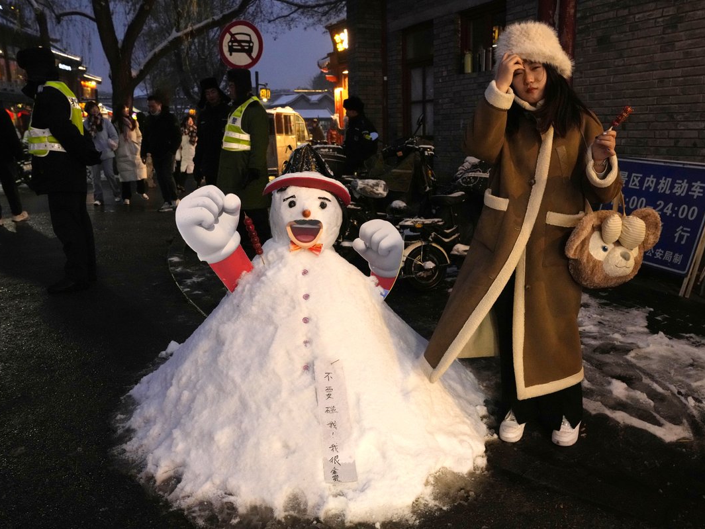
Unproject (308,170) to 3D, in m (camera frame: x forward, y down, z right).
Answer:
(3.78, -0.63, -0.29)

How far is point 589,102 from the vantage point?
21.7 ft

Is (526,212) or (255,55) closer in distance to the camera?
(526,212)

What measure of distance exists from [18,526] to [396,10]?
10.1 meters

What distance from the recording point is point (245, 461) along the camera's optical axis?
2572 mm

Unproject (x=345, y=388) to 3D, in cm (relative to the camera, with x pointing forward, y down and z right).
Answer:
(268, 59, -3)

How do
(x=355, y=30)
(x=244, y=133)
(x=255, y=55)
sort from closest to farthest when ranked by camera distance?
(x=244, y=133) → (x=255, y=55) → (x=355, y=30)

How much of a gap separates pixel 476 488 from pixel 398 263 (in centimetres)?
125

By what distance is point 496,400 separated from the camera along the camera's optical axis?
3511 millimetres

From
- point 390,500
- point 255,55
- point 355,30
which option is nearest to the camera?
point 390,500

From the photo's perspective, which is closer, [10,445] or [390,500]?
[390,500]

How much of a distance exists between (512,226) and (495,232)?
9 centimetres

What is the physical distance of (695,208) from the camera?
5.40 m

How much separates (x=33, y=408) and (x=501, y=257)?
3055 millimetres

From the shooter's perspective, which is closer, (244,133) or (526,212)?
(526,212)

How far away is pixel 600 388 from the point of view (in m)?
3.64

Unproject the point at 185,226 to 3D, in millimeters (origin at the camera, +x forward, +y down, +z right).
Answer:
(2961, -197, -875)

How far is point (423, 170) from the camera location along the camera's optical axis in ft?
21.7

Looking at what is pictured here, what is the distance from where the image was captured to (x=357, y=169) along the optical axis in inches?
331

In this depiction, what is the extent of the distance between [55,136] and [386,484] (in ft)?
16.1

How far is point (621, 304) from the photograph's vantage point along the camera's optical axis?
17.5ft

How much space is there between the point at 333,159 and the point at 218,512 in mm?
7281

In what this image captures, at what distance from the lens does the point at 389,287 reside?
3.30 metres
